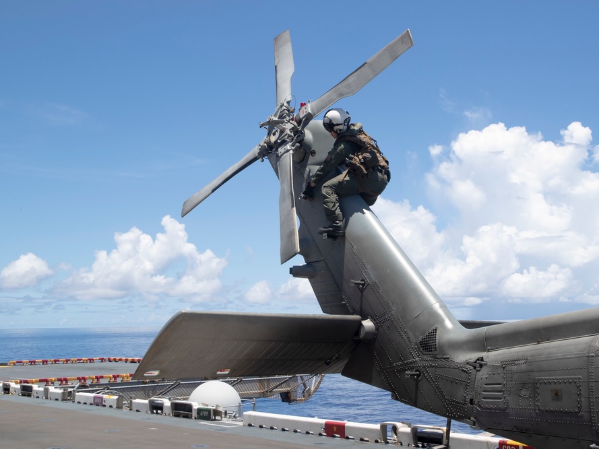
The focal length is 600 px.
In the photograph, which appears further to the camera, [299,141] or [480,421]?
[299,141]

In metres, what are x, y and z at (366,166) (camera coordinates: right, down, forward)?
(1.20, -1.03, 10.76)

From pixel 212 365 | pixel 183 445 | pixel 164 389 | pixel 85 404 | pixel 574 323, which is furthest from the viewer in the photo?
pixel 164 389

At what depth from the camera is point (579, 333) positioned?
7416 mm

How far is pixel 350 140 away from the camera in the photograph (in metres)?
10.8

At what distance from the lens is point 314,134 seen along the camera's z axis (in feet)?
38.2

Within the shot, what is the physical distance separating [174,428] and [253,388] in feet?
44.8

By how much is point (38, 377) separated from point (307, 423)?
19.9m

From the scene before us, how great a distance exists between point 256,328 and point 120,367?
1225 inches

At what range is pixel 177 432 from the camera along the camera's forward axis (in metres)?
12.6

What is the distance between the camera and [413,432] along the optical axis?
11.2 metres

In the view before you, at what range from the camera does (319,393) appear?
52.2 m

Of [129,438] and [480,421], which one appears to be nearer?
[480,421]

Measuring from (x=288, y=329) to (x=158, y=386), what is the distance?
16.5m

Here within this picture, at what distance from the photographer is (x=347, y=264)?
1059cm

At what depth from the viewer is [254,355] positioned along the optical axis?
9125 mm

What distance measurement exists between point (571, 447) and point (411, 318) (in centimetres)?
304

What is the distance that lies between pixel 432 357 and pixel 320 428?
4.51m

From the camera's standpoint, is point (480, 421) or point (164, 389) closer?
point (480, 421)

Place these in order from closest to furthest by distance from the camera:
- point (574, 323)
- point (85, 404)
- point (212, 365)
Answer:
point (574, 323), point (212, 365), point (85, 404)

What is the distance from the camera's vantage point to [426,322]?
9.39 metres

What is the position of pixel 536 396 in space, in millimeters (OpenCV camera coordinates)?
(2956, 2156, 7559)

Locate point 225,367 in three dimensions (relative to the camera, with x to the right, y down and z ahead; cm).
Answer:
(-111, 214, 898)
